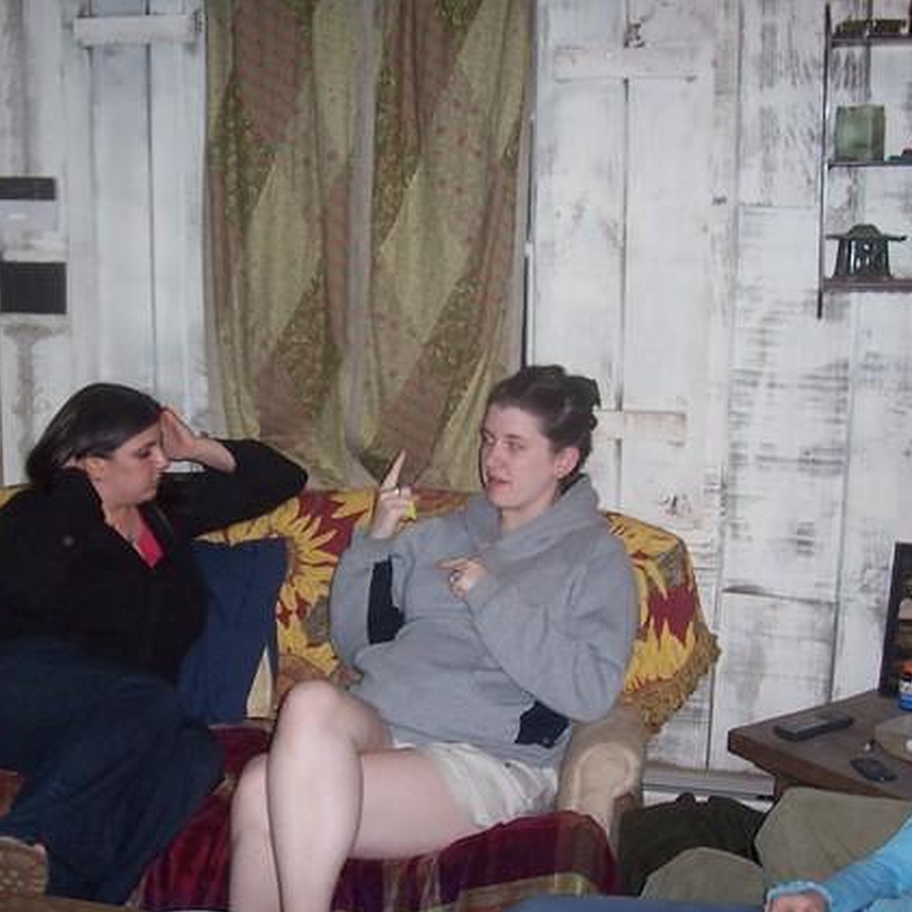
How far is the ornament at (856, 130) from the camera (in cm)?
333.0
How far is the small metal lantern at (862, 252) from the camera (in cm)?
334.0
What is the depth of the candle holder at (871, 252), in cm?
334.0
